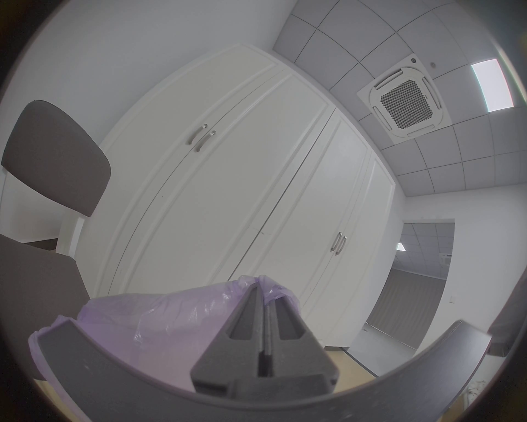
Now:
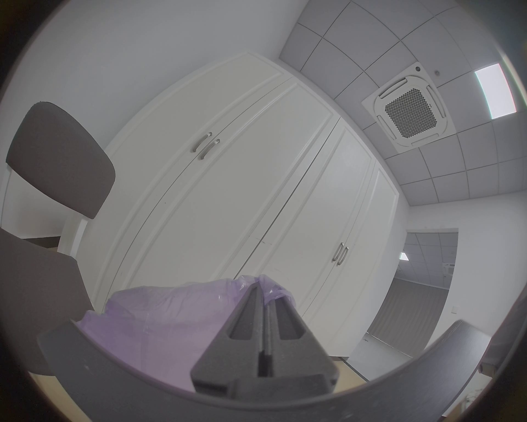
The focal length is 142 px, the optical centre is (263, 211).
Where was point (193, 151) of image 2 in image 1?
[189, 143]
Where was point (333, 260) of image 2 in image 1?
[331, 249]
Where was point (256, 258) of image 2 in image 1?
[256, 249]
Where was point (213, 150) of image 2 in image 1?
[208, 142]
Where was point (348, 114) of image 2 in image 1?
[343, 106]
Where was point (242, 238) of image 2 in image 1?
[241, 230]
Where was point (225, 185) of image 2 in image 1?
[222, 176]
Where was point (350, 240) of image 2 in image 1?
[347, 230]
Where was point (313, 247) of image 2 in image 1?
[312, 237]
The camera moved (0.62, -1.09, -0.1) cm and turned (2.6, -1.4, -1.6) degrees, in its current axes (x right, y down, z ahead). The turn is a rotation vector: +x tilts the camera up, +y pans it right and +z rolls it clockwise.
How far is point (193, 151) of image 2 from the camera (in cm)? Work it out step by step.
Match in image 1: (189, 143)
Lens distortion: too large to triangulate
Depth ≈ 49.2 cm
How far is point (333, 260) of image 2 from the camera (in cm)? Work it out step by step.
Match in image 1: (331, 249)
Lens distortion: too large to triangulate
Depth ≈ 64.1 cm
